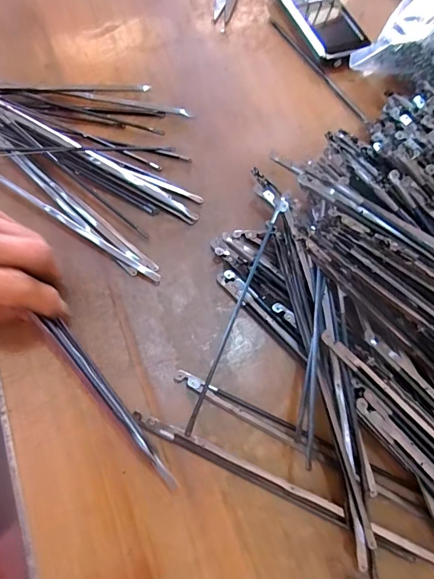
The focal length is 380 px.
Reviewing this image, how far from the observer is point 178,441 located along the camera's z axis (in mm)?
233

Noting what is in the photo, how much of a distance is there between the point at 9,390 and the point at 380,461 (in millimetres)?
228

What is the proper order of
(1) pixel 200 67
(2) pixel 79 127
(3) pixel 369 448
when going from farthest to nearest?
(1) pixel 200 67, (2) pixel 79 127, (3) pixel 369 448

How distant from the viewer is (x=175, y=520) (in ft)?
0.725

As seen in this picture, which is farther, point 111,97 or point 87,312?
point 111,97

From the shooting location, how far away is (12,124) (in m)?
0.287

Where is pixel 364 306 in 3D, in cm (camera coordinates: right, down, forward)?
(8.9, 0.9, 24.2)

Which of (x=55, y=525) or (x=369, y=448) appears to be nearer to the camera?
(x=55, y=525)

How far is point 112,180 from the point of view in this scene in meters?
0.287

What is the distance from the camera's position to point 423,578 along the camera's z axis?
8.88 inches

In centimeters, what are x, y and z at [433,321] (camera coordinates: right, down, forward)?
(12.8, 1.8, 24.1)

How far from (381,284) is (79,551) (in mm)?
230

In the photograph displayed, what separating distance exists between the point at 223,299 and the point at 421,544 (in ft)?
0.571

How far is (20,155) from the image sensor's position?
28.0 cm

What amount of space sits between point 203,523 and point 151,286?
14.4 centimetres

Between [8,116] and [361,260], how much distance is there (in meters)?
0.286

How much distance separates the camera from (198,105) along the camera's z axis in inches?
12.94

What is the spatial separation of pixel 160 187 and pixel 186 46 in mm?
173

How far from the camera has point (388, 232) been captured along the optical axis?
246 millimetres

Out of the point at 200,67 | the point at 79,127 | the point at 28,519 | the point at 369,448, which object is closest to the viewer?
the point at 28,519

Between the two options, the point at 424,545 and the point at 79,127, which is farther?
the point at 79,127

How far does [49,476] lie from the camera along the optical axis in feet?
0.737

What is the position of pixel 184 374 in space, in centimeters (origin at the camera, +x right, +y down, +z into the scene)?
(-2.1, 5.2, 24.4)
